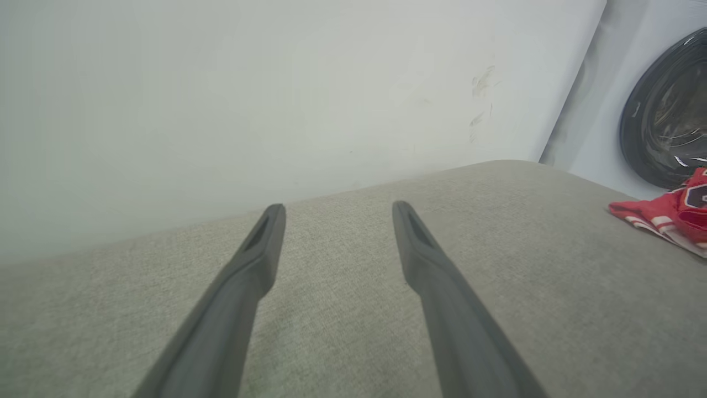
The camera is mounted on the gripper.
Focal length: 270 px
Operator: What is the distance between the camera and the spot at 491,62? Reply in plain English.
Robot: The spot at 491,62 sits 0.599 m from the camera.
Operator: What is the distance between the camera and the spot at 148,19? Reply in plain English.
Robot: The spot at 148,19 sits 0.273 m from the camera.
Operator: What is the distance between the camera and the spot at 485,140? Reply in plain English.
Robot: The spot at 485,140 sits 0.718 m from the camera.
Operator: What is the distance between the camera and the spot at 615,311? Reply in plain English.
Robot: The spot at 615,311 sits 0.174 m from the camera.
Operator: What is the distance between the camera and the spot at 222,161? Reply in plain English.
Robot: The spot at 222,161 sits 0.376 m from the camera.
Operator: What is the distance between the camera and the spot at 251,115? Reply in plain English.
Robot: The spot at 251,115 sits 0.372 m from the camera.
